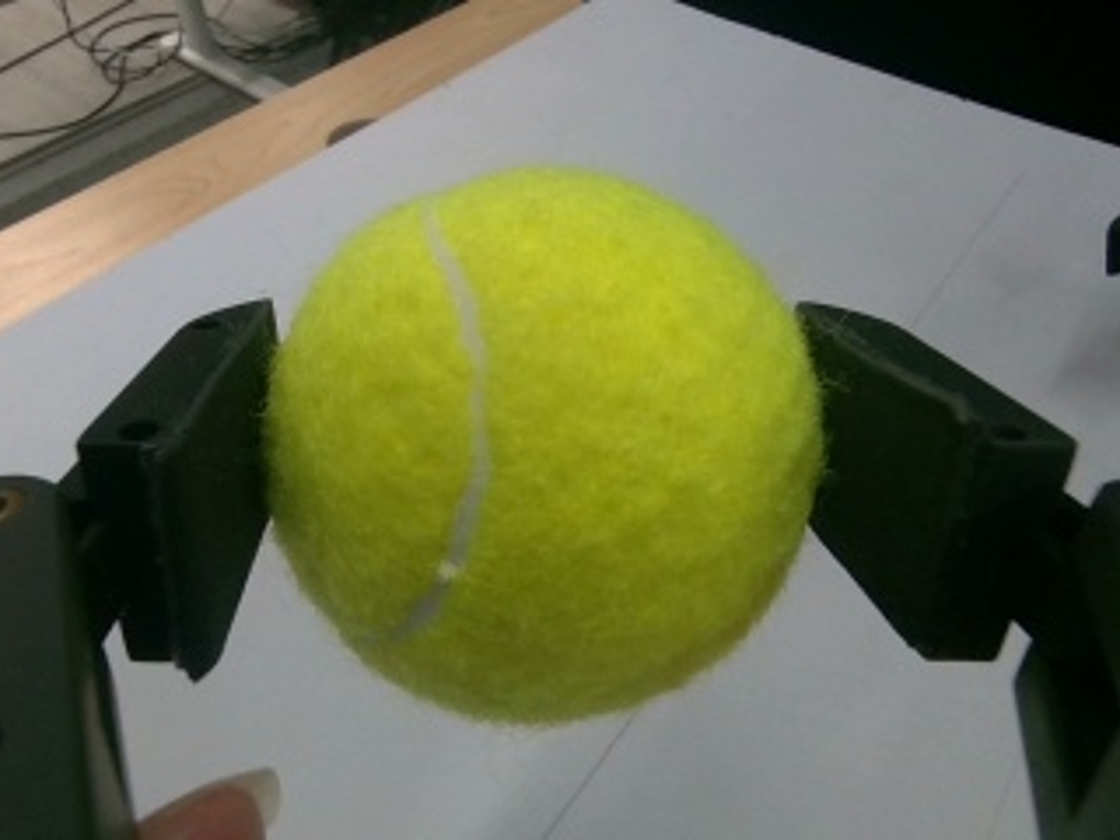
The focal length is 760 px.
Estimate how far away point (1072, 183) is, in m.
0.405
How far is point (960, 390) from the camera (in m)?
0.083
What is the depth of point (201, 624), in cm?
8.2
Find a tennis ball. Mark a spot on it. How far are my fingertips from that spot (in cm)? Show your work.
Where the fingertips would meet: at (516, 387), depth ≈ 10.8 cm
Tennis ball: at (547, 442), depth ≈ 7.7 cm
Ahead = object depth − fingertip depth = 7.7 − 10.8 = -3.1 cm
Right of the fingertips ≈ 0.2 cm
Down from the fingertips ≈ 0.7 cm
Total distance = √(ahead² + right² + down²) = √((-3.1)² + 0.2² + 0.7²) = 3.2 cm
